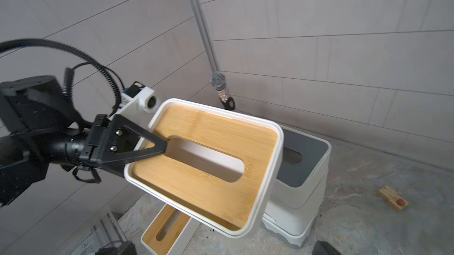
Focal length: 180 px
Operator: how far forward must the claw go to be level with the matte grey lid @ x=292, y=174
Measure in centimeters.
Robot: ~20.6cm
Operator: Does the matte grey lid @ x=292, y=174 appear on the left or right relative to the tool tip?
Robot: right
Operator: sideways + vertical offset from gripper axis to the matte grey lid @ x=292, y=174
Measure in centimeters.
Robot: right: 11.9cm and down: 9.9cm
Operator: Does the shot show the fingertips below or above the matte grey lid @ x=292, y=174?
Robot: below
